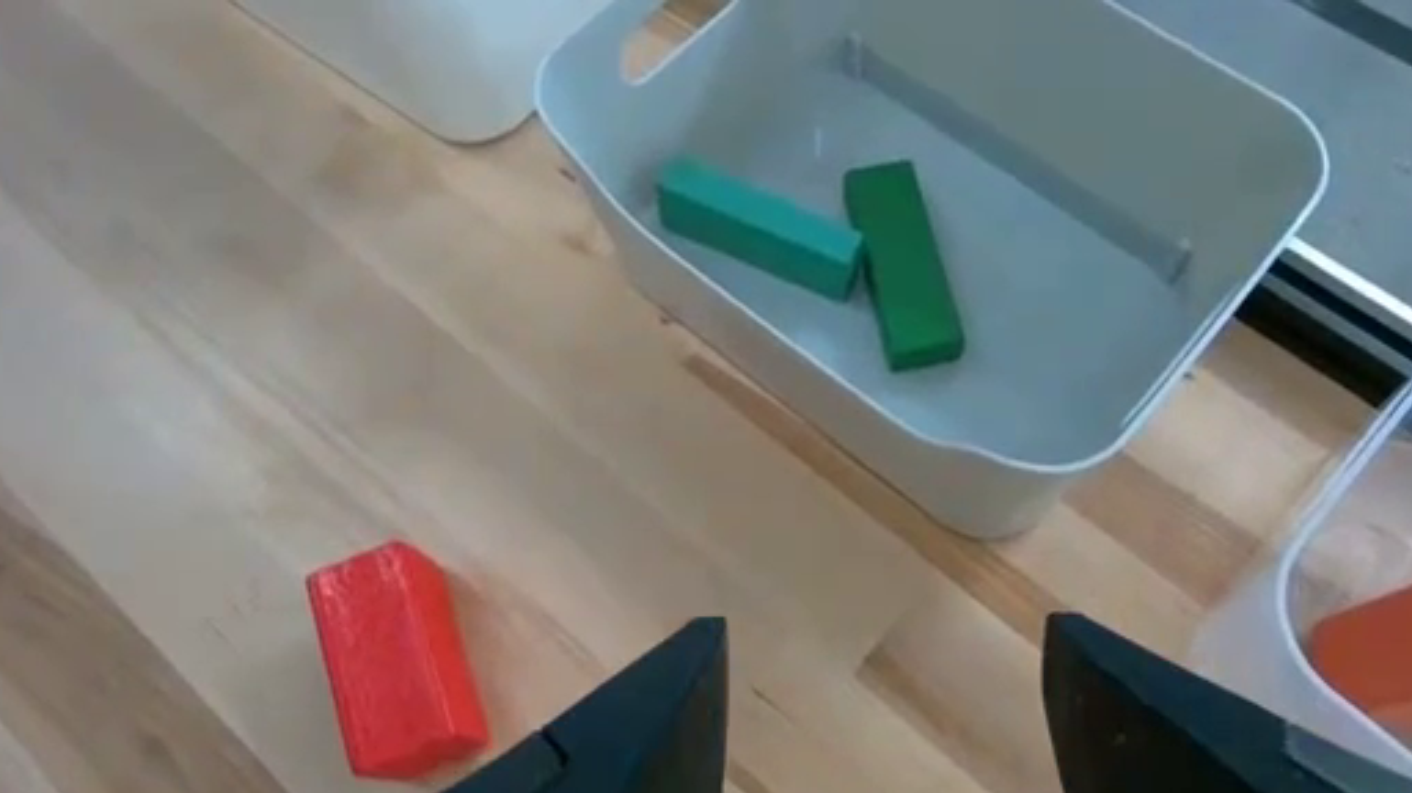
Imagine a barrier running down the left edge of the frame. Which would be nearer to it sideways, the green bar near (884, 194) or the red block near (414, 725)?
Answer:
the red block
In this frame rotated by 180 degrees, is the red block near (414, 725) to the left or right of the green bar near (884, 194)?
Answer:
right
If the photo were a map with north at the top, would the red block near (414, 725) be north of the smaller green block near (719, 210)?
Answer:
no
